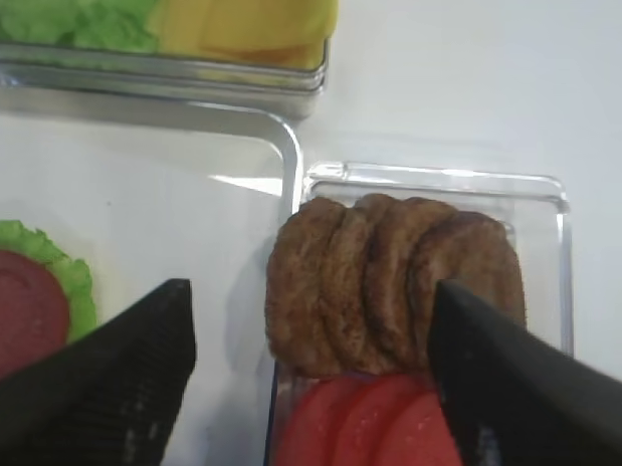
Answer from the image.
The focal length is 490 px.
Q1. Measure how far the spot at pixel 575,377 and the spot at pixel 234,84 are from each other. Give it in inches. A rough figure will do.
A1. 9

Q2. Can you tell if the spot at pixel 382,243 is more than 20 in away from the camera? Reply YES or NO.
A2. NO.

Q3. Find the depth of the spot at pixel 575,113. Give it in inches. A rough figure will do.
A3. 12

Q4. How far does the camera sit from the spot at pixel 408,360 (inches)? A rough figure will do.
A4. 9

